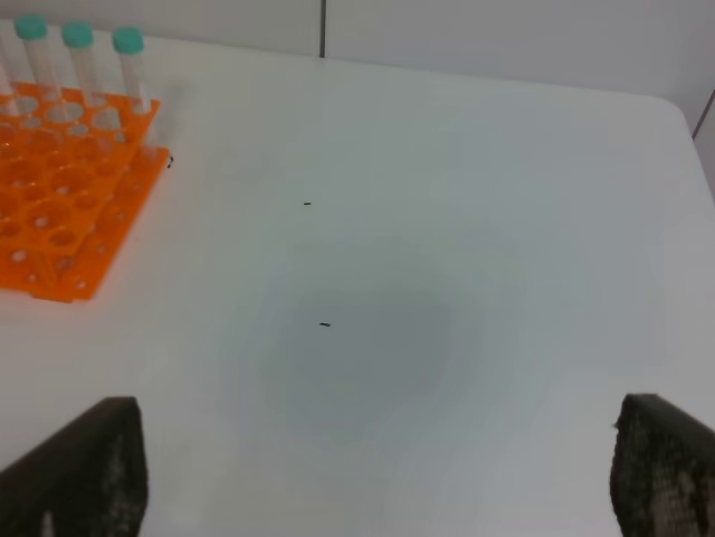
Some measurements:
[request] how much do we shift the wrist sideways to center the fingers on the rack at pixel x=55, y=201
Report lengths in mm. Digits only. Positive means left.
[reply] 198
